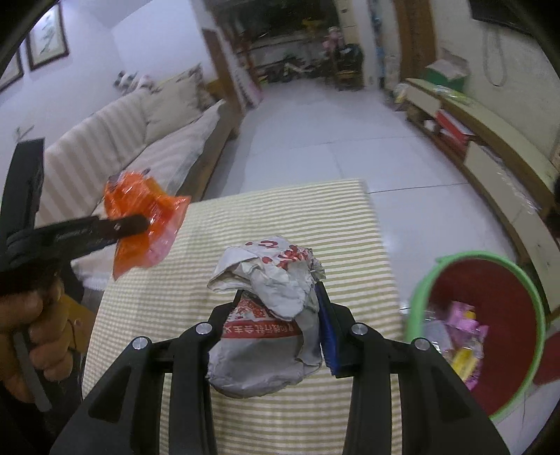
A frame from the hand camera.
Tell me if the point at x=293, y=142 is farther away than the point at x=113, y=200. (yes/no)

yes

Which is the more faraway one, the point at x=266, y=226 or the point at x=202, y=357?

point at x=266, y=226

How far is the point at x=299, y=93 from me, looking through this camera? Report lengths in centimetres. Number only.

253.1

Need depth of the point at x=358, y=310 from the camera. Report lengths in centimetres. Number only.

23.6

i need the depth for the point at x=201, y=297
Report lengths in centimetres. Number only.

29.4

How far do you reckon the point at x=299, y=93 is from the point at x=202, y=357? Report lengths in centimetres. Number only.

321.0

